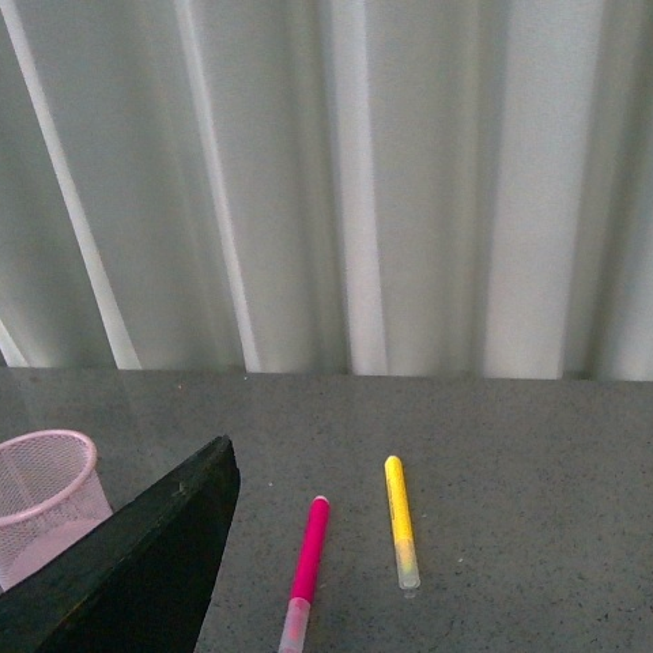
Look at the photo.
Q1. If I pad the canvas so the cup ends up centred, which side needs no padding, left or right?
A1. Right.

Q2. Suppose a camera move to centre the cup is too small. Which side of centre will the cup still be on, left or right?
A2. Left.

